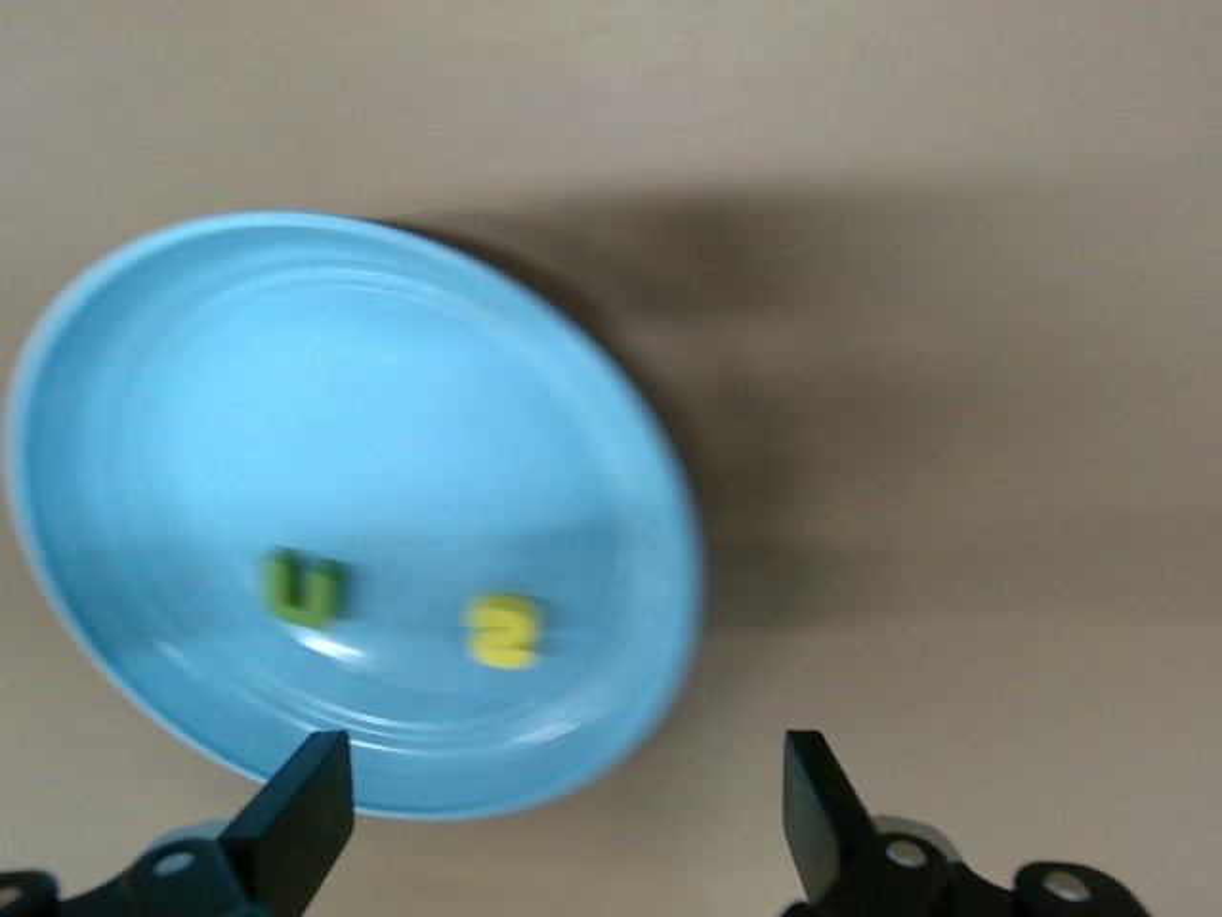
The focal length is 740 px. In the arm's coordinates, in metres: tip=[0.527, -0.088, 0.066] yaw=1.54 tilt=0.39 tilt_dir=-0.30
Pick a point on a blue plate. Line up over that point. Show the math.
Blue plate: pixel (256, 386)
Going straight down, the gripper lands at: (604, 583)
Gap right in the picture ≈ -0.098 m
Gap up in the picture ≈ 0.058 m
Picture right, in the arm's axes = (cos(yaw), sin(yaw)) = (cos(1.54), sin(1.54)) = (0.031, 1.000)
Picture up, in the arm's axes = (-sin(yaw), cos(yaw)) = (-1.000, 0.031)
Move = gap right * picture right + gap up * picture up = -0.098 * (0.031, 1.000) + 0.058 * (-1.000, 0.031) = (-0.061, -0.096) m
New position = tip + move = (0.527, -0.088) + (-0.061, -0.096) = (0.466, -0.184) m
Length of the move = sqrt((-0.061)^2 + (-0.096)^2) = 0.114 m
Lined up to begin with (within 0.02 m)? 0.114 >= 0.02, so no
